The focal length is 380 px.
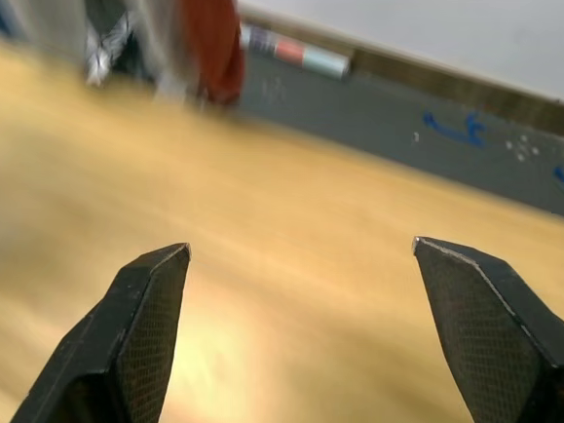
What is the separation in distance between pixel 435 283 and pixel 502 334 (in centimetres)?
2.7

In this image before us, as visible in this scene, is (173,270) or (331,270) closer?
(173,270)

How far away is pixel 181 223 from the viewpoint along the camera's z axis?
270 millimetres

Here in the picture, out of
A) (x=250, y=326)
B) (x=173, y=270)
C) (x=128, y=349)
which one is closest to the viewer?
(x=128, y=349)

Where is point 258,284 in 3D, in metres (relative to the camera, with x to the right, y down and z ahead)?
(-0.015, 0.046, 0.245)

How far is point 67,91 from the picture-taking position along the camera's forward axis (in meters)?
0.346

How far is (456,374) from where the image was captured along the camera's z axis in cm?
8.1

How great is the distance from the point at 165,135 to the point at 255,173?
87mm

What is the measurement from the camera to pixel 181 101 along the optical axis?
32.8 centimetres

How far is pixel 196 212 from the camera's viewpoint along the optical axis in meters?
0.273

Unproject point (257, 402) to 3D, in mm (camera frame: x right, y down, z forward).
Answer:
(-14, 106, 211)

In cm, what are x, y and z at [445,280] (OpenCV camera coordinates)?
(3.8, 1.6, 8.8)

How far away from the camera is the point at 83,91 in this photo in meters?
0.345

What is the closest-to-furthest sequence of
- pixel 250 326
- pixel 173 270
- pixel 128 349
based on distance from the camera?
pixel 128 349
pixel 173 270
pixel 250 326

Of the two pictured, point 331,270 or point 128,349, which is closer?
point 128,349

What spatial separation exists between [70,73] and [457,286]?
15.55 inches

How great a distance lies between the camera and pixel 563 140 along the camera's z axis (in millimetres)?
1066

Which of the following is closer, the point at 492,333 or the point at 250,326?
the point at 492,333

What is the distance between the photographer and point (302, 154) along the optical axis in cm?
28.8

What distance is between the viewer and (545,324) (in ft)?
0.204

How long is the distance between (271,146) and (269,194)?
42 mm
